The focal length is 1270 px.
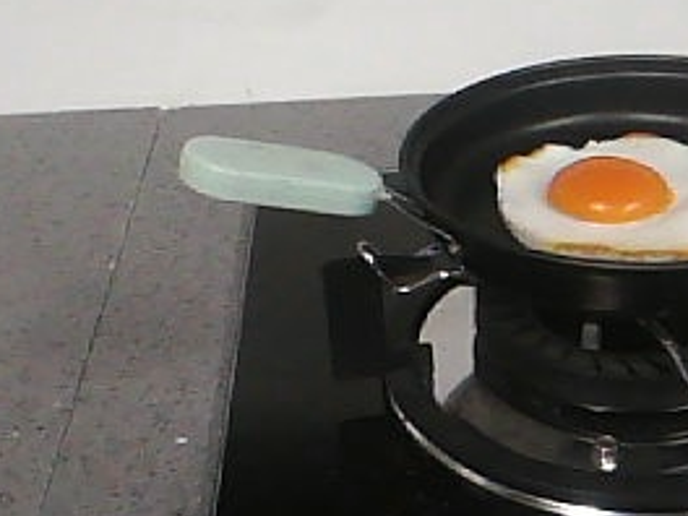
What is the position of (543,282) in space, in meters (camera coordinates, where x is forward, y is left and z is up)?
(0.394, -0.062, -0.008)

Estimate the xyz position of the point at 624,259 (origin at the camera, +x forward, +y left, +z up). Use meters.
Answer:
(0.413, -0.091, 0.000)

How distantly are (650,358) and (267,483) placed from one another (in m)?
0.137

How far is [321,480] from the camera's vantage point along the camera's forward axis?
0.437m

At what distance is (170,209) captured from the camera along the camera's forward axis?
2.029 ft

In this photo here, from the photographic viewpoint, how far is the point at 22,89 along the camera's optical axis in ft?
2.341

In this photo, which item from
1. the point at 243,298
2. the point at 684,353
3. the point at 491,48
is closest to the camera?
the point at 684,353

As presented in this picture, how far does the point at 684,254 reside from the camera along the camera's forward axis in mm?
409

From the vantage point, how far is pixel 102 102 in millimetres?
718

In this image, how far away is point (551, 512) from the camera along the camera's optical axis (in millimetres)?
411

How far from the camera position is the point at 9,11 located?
689 millimetres

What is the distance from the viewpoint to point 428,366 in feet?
1.515

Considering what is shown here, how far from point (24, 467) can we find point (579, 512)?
196 millimetres

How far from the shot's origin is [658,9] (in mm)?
692

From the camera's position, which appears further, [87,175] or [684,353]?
[87,175]

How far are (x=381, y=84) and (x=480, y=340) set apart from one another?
28.5cm

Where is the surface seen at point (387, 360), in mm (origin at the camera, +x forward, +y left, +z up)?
(459, -16, -37)

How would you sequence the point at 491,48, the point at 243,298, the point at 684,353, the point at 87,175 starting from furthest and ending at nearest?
the point at 491,48
the point at 87,175
the point at 243,298
the point at 684,353

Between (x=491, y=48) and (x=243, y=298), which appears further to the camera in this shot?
(x=491, y=48)

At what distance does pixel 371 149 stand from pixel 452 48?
0.086 m

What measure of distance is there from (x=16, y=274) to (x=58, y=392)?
9.7 cm

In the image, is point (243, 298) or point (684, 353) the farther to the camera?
point (243, 298)

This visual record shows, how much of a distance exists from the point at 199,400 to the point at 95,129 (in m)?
0.262
